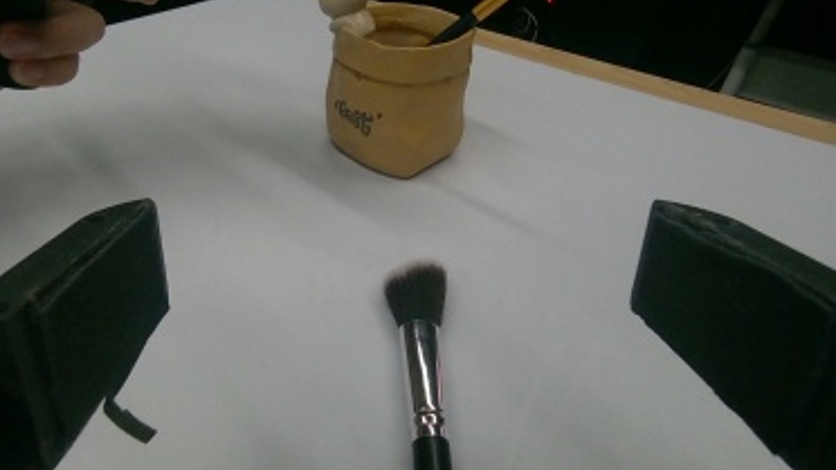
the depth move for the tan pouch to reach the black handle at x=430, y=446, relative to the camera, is closer
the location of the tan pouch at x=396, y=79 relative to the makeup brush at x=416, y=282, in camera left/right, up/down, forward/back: 0 cm to the left, 9 cm up and 5 cm forward
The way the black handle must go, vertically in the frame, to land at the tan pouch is up.
